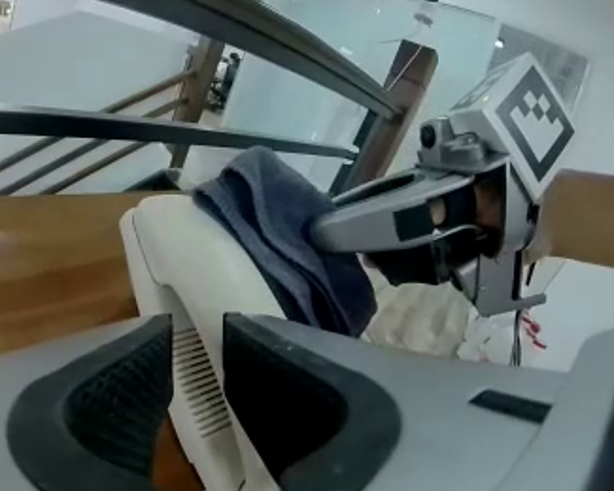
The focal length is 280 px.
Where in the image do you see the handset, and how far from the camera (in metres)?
(170, 265), 0.141 metres

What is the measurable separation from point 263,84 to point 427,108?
241.0 cm

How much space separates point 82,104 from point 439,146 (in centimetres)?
213.2

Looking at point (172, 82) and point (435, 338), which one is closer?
point (172, 82)

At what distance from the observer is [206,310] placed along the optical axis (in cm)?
13.9

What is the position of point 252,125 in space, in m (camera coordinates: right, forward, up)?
(-0.810, 4.327, 1.935)

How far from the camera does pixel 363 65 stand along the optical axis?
3.541 meters

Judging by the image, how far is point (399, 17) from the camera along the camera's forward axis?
10.254 ft

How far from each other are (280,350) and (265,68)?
4735 millimetres

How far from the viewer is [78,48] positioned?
3.712 feet

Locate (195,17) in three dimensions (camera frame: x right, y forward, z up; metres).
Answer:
(-0.122, 0.270, 0.289)

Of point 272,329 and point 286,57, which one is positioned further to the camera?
point 286,57

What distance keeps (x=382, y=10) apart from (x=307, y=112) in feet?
5.784

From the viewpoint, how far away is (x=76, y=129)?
243mm

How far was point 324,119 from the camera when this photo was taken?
376.5cm

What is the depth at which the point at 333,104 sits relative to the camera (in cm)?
365.0

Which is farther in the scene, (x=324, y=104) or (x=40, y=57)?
(x=324, y=104)

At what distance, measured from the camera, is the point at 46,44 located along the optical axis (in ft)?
3.120
